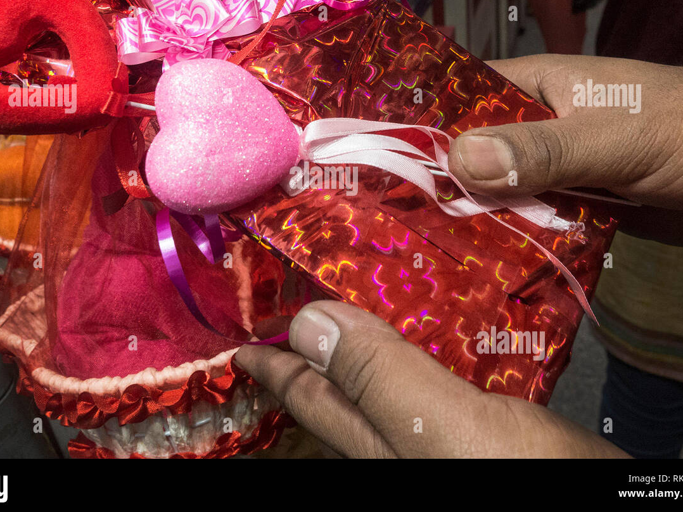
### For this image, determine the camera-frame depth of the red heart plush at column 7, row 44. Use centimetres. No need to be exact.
24 cm

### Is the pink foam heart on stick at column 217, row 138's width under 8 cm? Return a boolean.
true

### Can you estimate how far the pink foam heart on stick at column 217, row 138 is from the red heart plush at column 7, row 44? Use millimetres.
78 mm

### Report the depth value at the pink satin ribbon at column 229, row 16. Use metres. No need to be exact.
0.27 m

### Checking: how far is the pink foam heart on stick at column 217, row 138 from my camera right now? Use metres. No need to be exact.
0.24 m

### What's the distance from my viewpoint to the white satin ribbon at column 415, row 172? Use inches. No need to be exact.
10 in

